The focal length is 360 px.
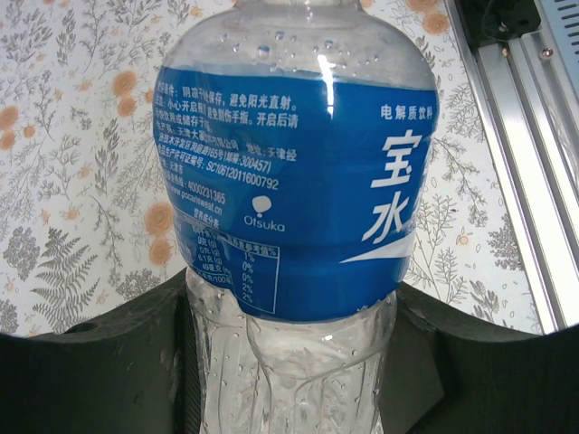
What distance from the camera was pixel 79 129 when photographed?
1.619 feet

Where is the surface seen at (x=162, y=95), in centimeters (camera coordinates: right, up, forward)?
(-2.3, 2.3, 6.6)

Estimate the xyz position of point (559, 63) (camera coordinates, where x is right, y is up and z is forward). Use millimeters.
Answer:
(280, 158, 359)

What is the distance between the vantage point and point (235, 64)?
0.186 ft

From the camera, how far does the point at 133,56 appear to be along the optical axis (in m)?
0.503

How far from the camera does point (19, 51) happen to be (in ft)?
1.858

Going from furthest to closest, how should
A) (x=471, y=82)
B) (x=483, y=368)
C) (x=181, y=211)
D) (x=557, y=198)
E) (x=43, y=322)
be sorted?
(x=43, y=322)
(x=471, y=82)
(x=557, y=198)
(x=181, y=211)
(x=483, y=368)

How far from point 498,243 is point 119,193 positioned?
43.2 centimetres

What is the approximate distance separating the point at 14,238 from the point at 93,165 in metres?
0.146

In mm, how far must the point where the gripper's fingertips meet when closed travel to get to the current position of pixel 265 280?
83

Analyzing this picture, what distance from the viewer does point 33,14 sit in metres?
0.581

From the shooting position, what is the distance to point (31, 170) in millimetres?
496

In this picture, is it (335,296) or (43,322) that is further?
(43,322)

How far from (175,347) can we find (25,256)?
1.574ft

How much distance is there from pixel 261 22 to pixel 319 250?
41 millimetres

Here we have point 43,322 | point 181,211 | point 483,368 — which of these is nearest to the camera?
point 483,368

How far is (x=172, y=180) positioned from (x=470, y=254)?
333 millimetres

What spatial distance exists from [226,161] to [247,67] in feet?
0.051

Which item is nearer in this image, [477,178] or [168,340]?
[168,340]

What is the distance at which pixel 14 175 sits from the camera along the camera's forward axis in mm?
501

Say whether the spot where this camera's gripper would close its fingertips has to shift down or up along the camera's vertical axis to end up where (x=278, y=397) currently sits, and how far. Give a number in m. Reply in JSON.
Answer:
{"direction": "down", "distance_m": 0.024}

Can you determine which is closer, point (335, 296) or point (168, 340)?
point (335, 296)

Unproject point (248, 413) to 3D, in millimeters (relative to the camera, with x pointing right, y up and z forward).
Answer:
(-10, -50, 89)

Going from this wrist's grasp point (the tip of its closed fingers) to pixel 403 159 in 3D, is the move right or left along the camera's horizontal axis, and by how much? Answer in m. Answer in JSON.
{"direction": "right", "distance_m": 0.019}

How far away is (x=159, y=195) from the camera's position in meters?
0.433

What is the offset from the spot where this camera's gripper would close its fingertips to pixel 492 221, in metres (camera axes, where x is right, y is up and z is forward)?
(0.197, 0.015, 0.188)

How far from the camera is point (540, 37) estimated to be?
1.217 feet
